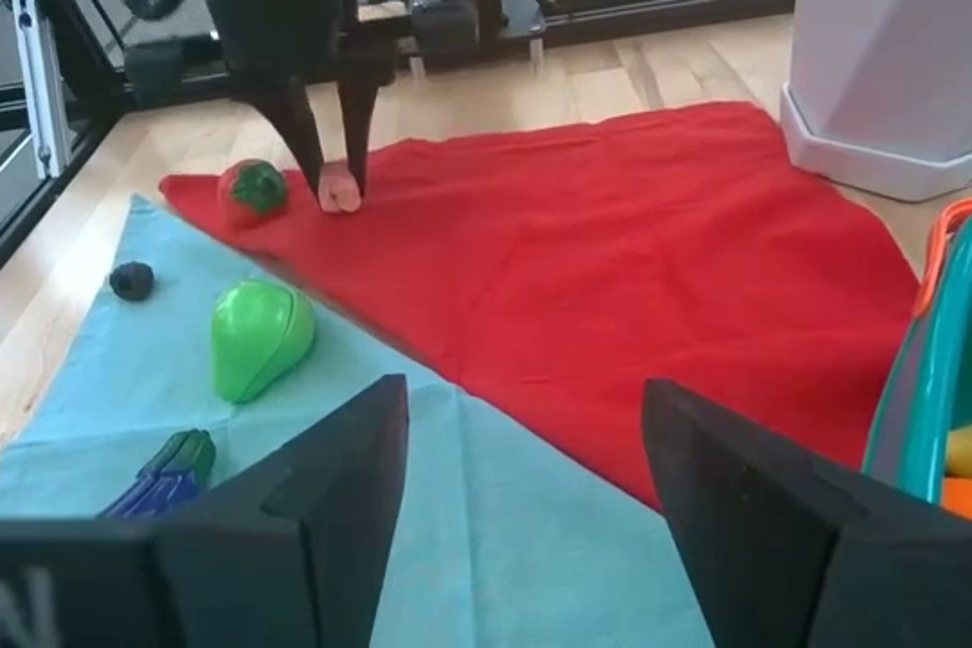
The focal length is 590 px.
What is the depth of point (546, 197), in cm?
37.0
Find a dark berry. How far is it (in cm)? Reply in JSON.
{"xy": [130, 278], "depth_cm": 35.4}
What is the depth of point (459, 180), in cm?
39.4
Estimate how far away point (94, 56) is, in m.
0.535
